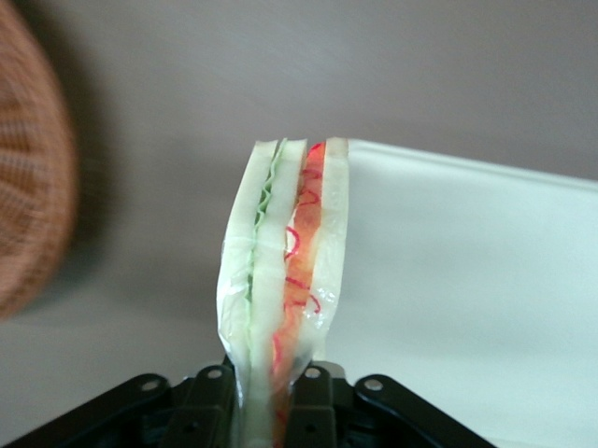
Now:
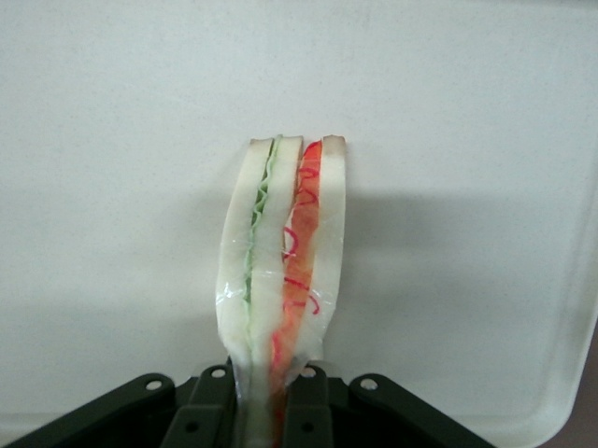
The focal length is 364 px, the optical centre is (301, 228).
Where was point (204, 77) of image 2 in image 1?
[502, 235]
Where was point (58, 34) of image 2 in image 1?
[423, 201]
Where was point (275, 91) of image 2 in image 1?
[543, 248]
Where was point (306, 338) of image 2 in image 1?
moved
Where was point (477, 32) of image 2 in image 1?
out of view
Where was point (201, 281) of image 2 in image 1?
[458, 349]
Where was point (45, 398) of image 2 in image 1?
hidden
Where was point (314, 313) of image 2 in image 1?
moved
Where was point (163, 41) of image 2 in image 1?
[485, 212]
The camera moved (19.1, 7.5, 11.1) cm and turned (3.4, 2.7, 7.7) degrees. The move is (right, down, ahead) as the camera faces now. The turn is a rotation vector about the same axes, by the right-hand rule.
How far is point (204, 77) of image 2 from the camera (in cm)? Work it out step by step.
In image 1: (502, 235)
Lens distortion: small
With the camera's turn undone = (502, 235) rotated by (-3.4, -2.7, -7.7) degrees = (481, 231)
Disparity in x = 481 − 204 = 277 px
Pixels from centre = 481 − 301 = 180 px
Depth = (focal length × move right − pixels from centre × move ahead) ÷ disparity = (364 × 19.1 − 180 × 11.1) ÷ 277 = (6952.4 − 1998) ÷ 277 = 4954.4 ÷ 277 = 17.9 cm
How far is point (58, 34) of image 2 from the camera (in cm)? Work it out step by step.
In image 1: (423, 201)
Lens distortion: small
With the camera's turn undone = (423, 201) rotated by (-3.4, -2.7, -7.7) degrees = (401, 208)
Disparity in x = 401 − 58 = 343 px
Pixels from centre = 401 − 301 = 100 px
Depth = (focal length × move right − pixels from centre × move ahead) ÷ disparity = (364 × 19.1 − 100 × 11.1) ÷ 343 = (6952.4 − 1110) ÷ 343 = 5842.4 ÷ 343 = 17.0 cm
